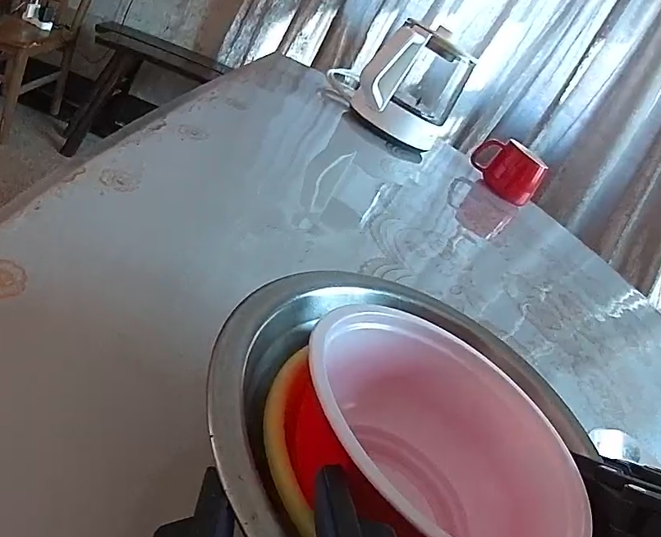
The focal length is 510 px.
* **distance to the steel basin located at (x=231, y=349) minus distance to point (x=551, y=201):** -1.738 meters
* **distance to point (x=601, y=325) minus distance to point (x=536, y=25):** -1.025 meters
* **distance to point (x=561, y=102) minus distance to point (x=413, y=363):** 1.527 meters
